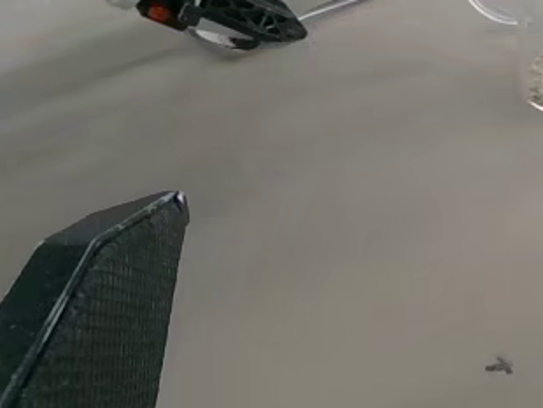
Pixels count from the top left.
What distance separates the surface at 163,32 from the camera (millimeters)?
497 mm.
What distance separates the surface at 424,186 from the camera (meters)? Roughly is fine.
0.30 m.
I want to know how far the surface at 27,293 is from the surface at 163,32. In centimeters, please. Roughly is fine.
45 cm.
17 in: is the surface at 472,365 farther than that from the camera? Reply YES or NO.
NO.
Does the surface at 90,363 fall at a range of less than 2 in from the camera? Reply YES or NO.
NO.
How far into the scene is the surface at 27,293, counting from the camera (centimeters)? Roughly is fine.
7 cm.
